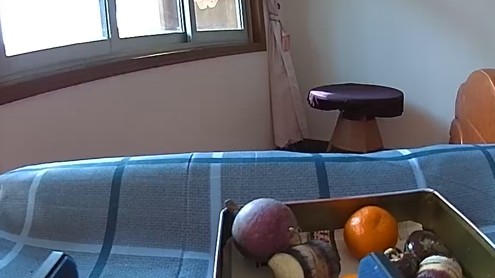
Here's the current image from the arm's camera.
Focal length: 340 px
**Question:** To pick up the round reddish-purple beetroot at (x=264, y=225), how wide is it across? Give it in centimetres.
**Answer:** 4.7 centimetres

